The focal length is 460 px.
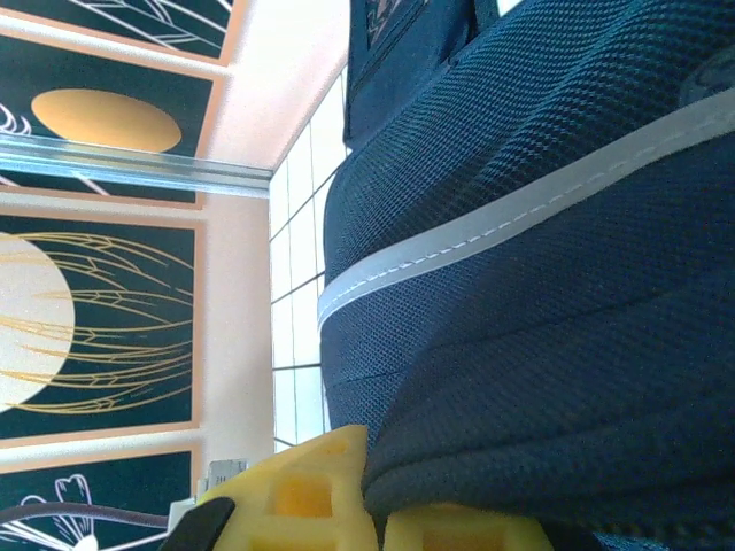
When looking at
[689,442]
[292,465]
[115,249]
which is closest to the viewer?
[689,442]

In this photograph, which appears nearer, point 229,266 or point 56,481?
point 56,481

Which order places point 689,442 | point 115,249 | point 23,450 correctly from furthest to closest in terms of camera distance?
point 115,249 > point 23,450 > point 689,442

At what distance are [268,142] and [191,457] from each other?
48.5 centimetres

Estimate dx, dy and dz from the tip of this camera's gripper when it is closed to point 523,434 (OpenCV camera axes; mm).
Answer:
(19, -13, -32)

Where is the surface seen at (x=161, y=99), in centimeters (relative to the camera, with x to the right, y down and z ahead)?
(-26.2, -23.1, 57.3)

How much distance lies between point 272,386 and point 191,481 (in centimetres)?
17.9

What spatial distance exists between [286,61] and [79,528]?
2.148 ft

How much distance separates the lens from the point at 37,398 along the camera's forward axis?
610 millimetres

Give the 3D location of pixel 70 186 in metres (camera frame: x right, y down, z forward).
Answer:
(-0.446, -0.141, 0.676)

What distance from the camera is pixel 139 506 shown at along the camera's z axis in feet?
2.073

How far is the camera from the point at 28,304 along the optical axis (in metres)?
0.628

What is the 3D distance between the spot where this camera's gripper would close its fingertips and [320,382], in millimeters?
421

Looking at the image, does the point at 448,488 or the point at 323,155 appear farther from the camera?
the point at 323,155

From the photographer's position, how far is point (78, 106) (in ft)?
1.890

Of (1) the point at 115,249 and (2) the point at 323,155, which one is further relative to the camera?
(1) the point at 115,249

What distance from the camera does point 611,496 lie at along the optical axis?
5.4 cm

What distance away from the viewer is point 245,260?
30.00 inches

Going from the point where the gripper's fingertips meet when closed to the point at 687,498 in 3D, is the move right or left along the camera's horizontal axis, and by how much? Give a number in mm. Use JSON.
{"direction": "right", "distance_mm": 34}

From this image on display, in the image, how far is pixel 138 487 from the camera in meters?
0.636

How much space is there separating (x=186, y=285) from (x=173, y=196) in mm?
148

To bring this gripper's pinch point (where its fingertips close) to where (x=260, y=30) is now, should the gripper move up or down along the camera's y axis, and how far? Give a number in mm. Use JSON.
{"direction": "up", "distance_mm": 291}

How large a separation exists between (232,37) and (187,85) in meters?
0.108

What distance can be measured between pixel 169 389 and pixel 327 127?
17.87 inches

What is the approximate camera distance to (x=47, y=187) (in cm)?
66.3

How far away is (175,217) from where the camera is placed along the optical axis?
73.4 centimetres

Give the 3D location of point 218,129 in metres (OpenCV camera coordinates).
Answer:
(-0.212, -0.216, 0.646)
